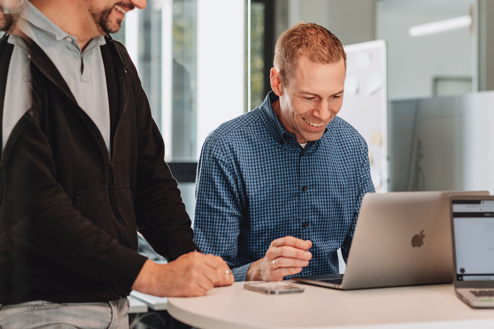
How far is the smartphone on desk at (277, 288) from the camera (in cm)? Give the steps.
Endpoints: (244, 288), (302, 288)
Real span ≈ 12.9 cm
Apparent span = 302 − 244 = 58 px
Focal length ≈ 840 px
Depth = focal length × real span ÷ apparent span = 840 × 12.9 ÷ 58 = 186.8 cm
